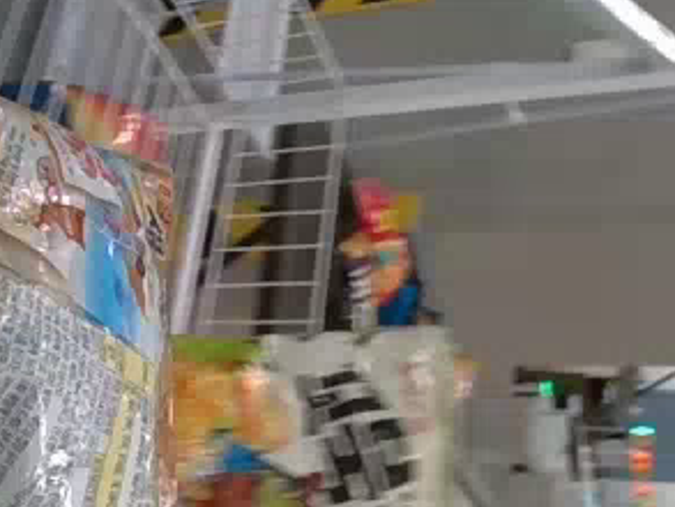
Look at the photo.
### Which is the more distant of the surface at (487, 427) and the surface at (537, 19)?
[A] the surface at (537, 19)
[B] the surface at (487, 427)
B

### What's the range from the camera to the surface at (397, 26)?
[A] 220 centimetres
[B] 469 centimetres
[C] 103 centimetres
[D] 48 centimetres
A

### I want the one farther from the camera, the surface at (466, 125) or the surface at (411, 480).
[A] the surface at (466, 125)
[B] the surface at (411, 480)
A

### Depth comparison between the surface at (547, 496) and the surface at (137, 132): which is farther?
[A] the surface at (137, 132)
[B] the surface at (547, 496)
B

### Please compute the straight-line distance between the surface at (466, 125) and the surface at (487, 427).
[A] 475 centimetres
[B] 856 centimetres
A

